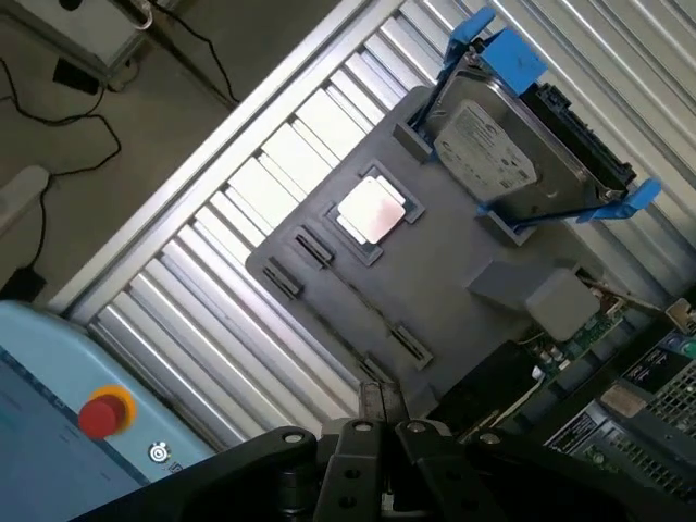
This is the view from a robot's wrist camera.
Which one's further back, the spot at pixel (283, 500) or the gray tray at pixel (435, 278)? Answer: gray tray at pixel (435, 278)
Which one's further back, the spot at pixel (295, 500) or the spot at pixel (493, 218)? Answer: spot at pixel (493, 218)
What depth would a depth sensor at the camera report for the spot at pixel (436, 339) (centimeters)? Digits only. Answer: 35.0
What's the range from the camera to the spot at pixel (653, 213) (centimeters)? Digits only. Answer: 34.9
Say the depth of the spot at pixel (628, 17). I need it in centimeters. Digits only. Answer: 34.3
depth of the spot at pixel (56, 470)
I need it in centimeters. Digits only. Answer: 33.6
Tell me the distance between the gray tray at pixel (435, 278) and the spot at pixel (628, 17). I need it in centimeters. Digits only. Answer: 26.3
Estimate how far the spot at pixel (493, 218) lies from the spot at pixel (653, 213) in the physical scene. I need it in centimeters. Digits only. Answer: 15.3
